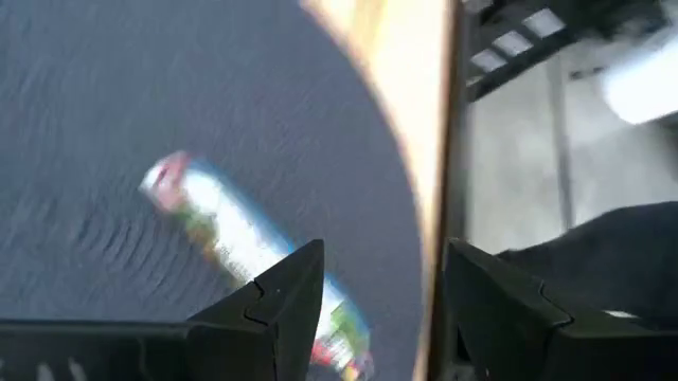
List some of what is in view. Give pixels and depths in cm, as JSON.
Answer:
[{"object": "bar", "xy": [229, 243], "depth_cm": 16.7}]

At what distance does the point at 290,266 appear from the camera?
0.083 meters

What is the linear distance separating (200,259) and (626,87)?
3434 mm

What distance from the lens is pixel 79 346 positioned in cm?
3.6

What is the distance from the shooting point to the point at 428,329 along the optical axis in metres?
0.215

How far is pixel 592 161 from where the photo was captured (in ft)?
7.440

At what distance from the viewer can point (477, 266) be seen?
3.25 inches

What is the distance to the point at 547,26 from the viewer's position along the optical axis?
46.2 centimetres

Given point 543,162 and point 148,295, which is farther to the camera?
point 543,162

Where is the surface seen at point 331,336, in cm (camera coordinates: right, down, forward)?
(-0.6, 7.4, 17.7)

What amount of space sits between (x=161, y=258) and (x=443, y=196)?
188 millimetres

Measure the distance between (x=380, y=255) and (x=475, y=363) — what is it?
125 mm

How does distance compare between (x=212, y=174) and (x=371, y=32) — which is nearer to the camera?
(x=212, y=174)

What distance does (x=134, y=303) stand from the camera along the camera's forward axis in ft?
0.465

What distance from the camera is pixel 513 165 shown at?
1796 mm

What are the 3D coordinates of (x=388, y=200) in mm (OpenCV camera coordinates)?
(30, 4, 222)

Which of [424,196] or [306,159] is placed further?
[424,196]

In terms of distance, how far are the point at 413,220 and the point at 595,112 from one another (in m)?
3.003
